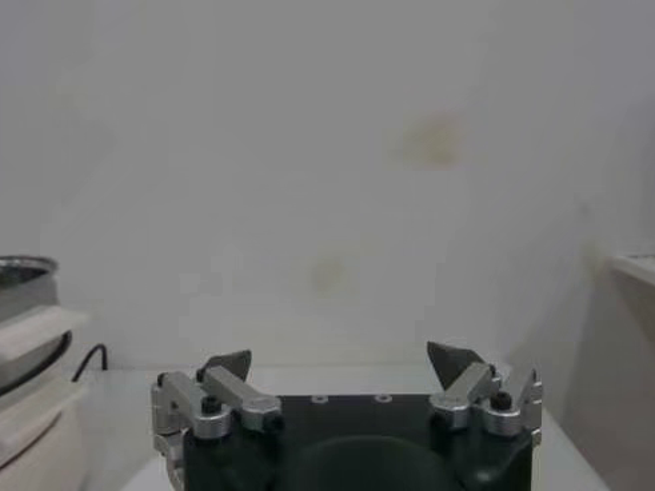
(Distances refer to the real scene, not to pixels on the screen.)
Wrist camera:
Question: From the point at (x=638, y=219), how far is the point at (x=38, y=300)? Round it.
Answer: 73 cm

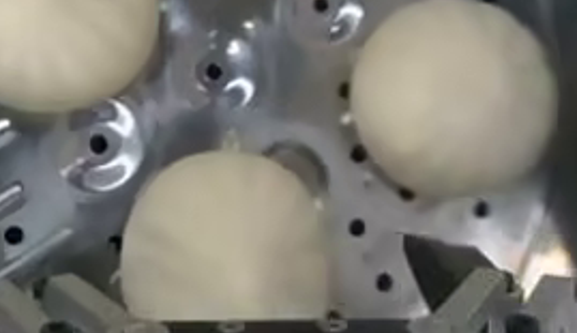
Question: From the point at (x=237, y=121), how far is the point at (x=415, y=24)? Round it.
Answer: 7 cm

